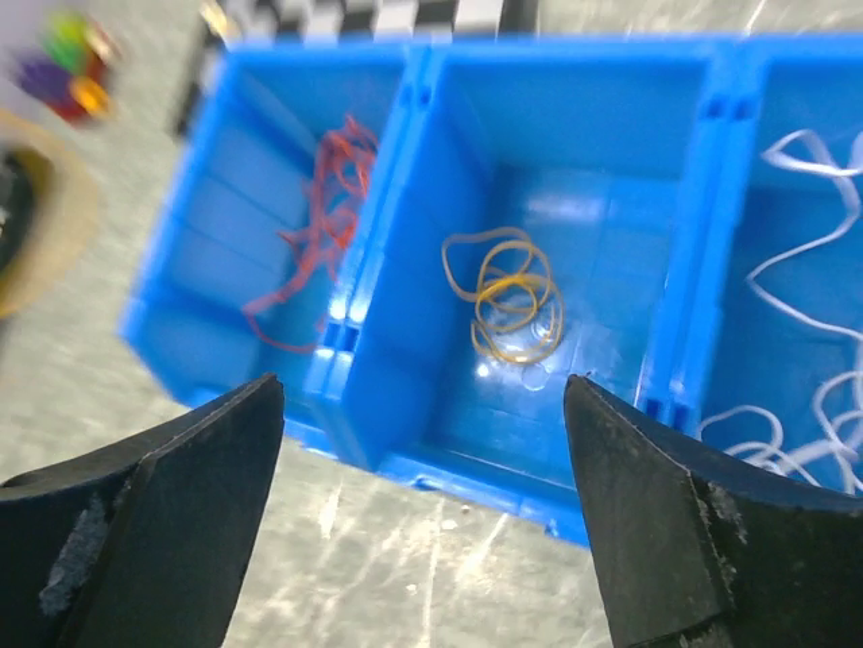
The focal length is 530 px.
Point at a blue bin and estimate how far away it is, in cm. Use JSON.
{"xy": [747, 354], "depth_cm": 29.4}
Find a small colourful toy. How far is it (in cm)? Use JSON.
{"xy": [68, 74], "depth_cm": 53.1}
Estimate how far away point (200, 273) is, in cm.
34.8
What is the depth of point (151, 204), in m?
0.50
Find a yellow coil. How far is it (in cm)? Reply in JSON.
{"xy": [495, 282], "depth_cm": 35.7}
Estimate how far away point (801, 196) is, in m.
0.30
